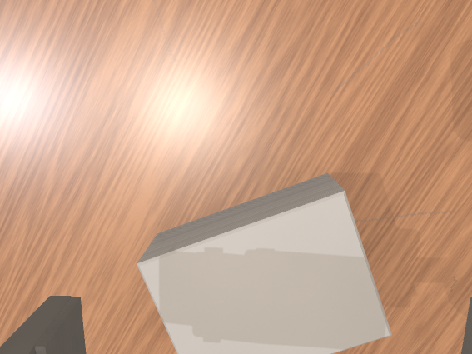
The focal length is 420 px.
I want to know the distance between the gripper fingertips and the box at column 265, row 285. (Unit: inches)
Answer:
1.1 in
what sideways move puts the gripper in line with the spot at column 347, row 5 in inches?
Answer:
right by 1.1 in
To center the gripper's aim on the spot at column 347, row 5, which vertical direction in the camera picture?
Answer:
up
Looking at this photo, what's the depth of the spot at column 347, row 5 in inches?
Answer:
5.4 in
